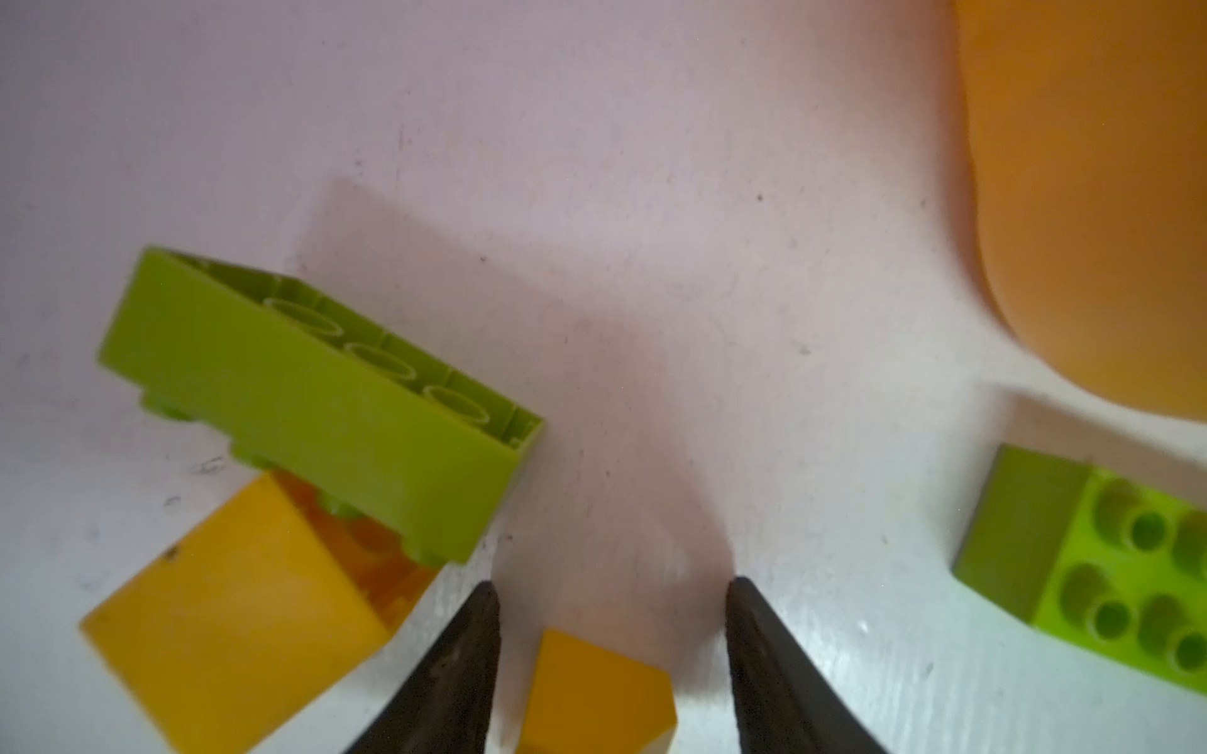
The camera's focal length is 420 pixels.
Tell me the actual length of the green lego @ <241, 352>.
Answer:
2.5 inches
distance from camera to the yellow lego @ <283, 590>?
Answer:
2.6 inches
